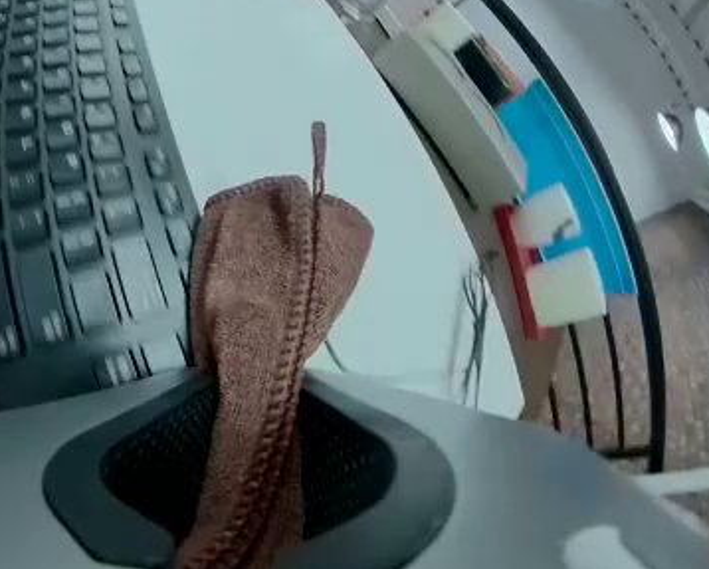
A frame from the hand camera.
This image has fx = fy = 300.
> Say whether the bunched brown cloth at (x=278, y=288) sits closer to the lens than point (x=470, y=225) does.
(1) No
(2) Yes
2
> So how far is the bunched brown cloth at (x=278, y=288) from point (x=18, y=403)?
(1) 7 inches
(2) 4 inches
2
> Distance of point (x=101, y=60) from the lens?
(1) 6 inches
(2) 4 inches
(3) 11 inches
2
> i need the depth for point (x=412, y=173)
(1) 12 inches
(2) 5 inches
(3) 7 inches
1
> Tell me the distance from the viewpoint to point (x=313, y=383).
4 inches
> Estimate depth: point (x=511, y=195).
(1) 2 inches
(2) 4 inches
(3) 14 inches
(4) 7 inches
3
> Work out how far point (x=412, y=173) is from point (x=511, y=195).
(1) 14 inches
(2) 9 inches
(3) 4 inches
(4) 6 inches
4
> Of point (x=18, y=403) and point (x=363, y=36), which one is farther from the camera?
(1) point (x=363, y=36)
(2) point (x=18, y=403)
1
